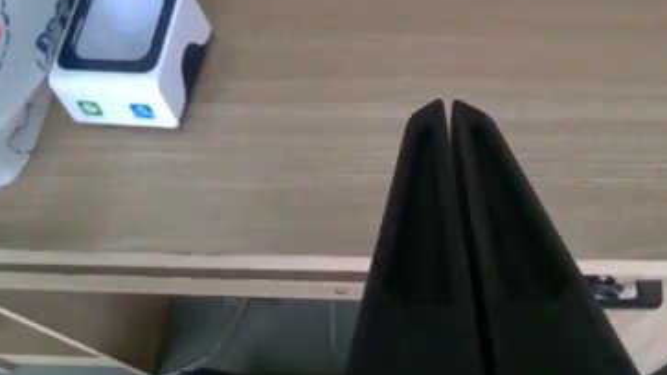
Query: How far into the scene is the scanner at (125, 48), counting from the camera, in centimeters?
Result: 48.2 cm
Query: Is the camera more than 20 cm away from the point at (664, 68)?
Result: yes
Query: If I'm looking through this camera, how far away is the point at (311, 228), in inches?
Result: 17.6 in
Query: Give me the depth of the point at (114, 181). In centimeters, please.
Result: 49.0 cm
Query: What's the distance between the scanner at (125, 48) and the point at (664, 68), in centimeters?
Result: 44.0 cm
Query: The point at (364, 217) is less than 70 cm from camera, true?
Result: yes
